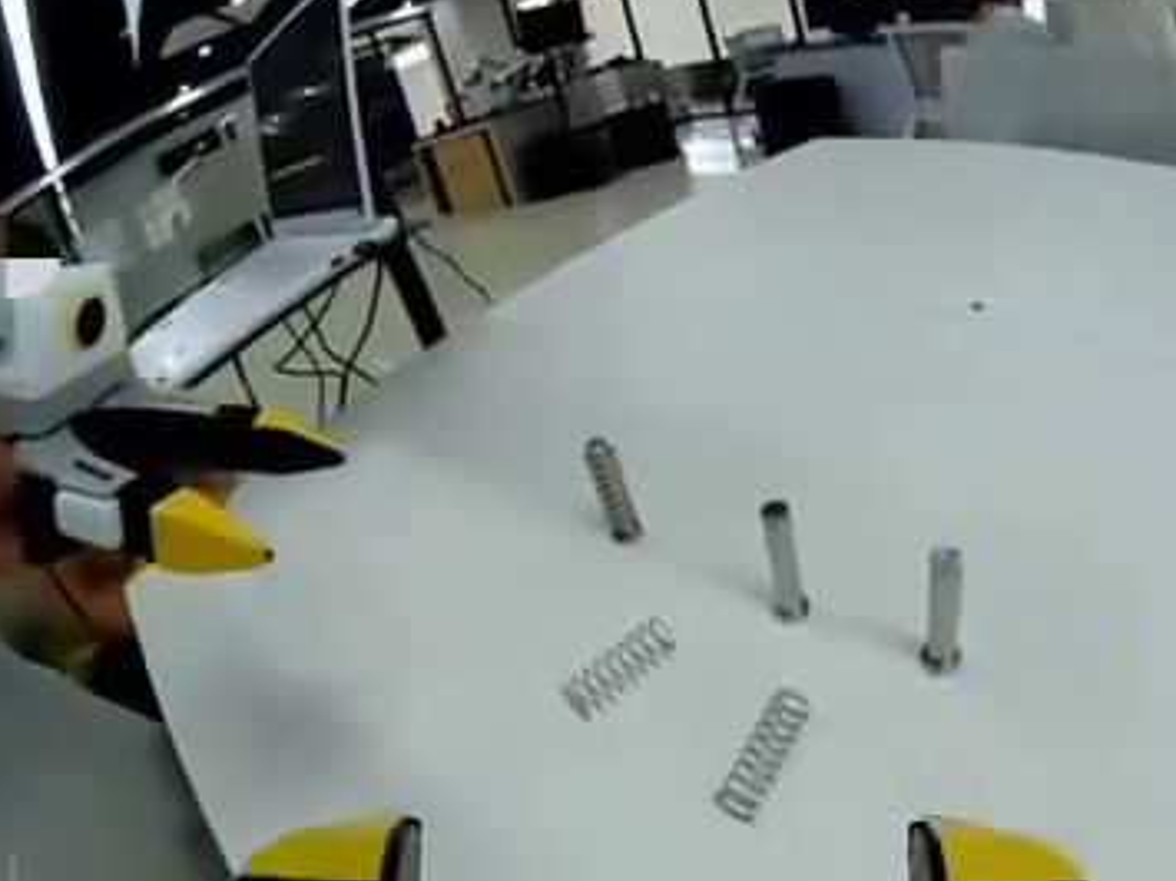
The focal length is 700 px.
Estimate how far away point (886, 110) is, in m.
3.670
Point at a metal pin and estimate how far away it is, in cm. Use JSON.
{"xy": [790, 601], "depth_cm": 29.4}
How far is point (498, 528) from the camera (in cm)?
40.8
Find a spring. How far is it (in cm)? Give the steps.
Position in the image: (647, 644)
Edge pixels: (571, 707), (669, 629)
Size in the image = sqrt((669 - 571)^2 + (707 - 629)^2) = 125 px
Real size: about 5.6 cm
Distance = focal length * real size / size in the image = 700 * 5.6 / 125 = 31.4 cm
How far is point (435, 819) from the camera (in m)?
0.264
